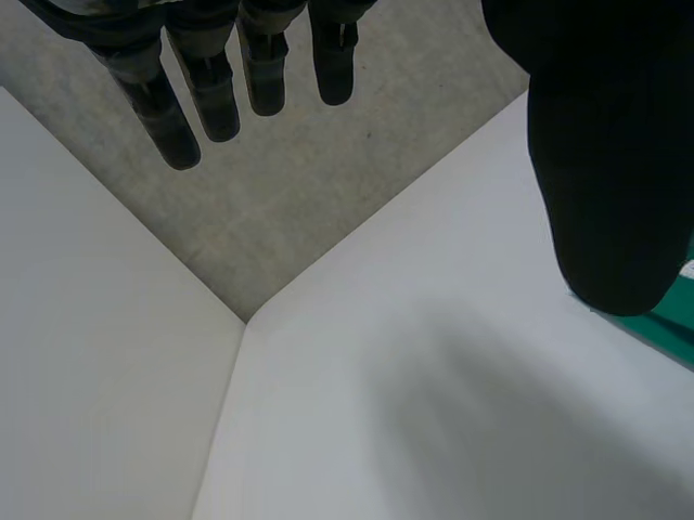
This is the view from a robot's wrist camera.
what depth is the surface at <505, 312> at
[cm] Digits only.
27.3

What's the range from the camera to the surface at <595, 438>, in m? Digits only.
0.174

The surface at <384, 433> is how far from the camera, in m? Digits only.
0.261

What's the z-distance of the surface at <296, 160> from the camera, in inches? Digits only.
25.9

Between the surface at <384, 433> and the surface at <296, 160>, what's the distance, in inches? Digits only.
19.2

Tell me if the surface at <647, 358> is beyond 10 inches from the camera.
No.

